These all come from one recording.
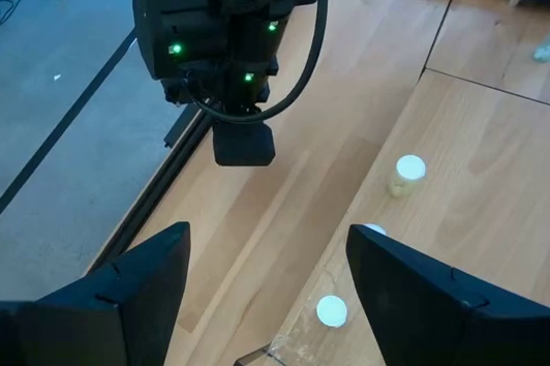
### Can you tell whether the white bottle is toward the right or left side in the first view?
right

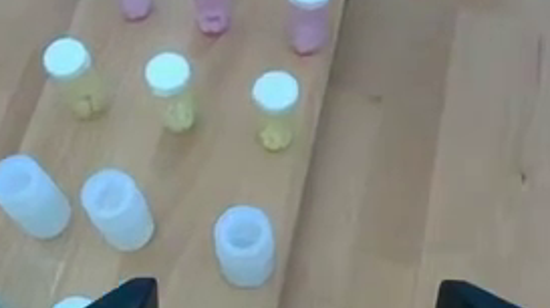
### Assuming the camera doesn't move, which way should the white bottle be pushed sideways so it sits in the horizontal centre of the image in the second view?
right

